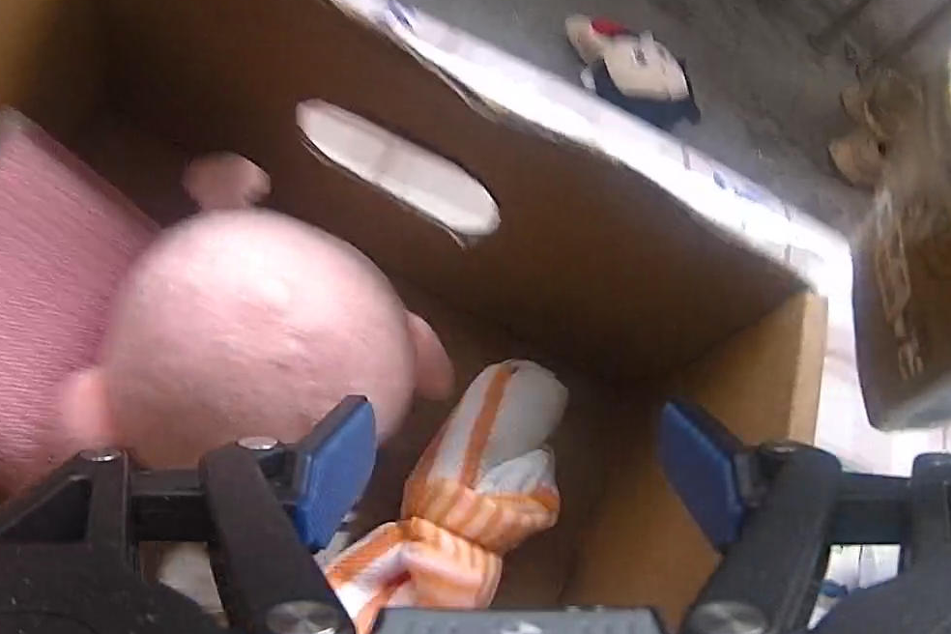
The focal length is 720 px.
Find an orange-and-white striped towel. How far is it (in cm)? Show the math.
Pixel: (481, 488)
Edge pixels: (413, 470), (511, 549)
Apparent span = sqrt((511 - 413)**2 + (549 - 470)**2) = 126 px
Actual span ~ 4.3 cm
Distance = focal length * actual span / apparent span = 720 * 4.3 / 126 = 24.6 cm
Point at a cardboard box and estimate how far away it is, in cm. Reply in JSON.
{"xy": [149, 43], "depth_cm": 24.0}
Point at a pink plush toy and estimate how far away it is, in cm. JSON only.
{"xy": [245, 323], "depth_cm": 19.3}
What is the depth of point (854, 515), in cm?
8.5
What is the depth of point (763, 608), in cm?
6.3
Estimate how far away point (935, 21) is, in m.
1.316
